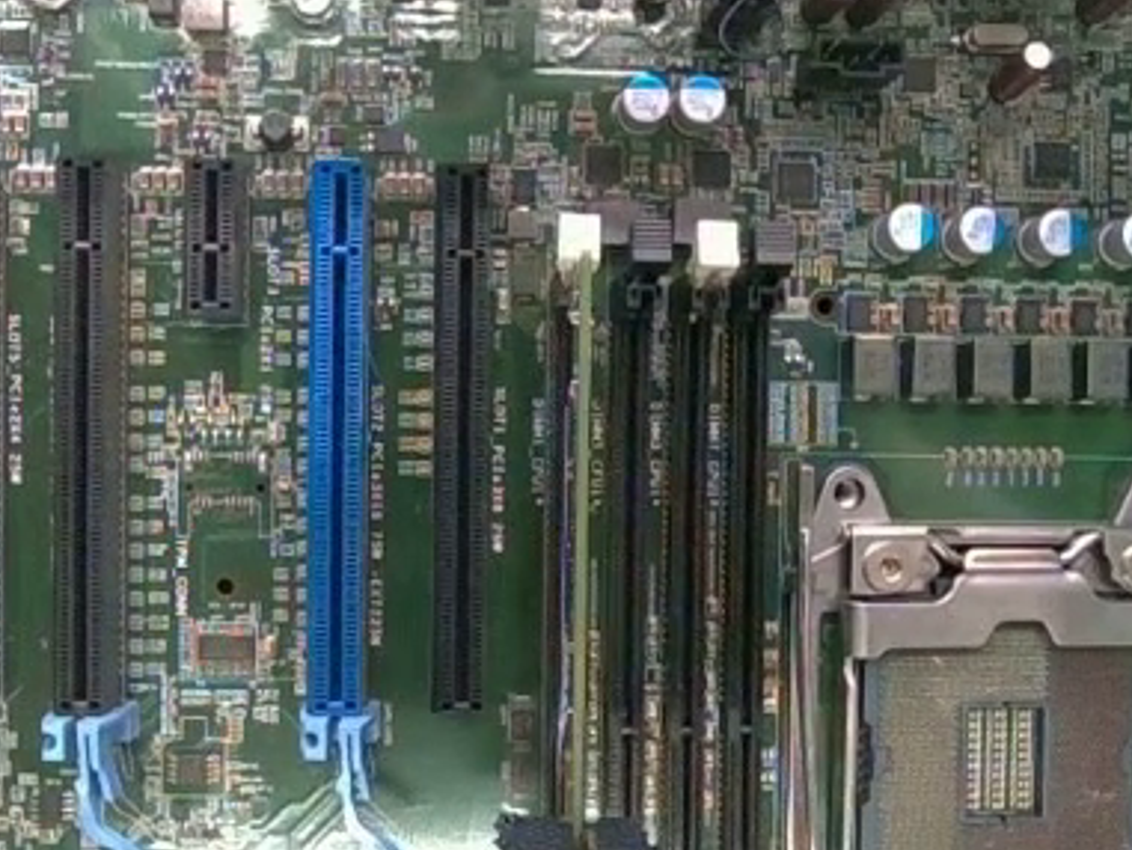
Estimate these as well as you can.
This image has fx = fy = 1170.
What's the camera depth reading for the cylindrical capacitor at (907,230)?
19.8cm
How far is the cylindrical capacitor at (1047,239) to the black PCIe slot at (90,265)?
16.2cm
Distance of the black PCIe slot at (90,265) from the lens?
19.2cm
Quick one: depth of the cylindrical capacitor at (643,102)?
19.4cm
